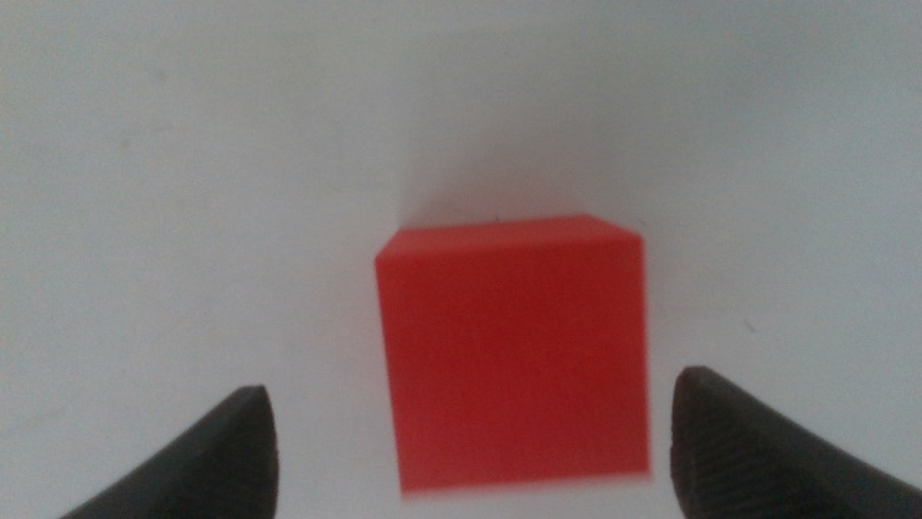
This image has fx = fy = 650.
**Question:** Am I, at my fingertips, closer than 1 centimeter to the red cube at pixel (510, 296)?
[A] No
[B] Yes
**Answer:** A

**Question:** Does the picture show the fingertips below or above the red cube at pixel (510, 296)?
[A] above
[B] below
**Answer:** B

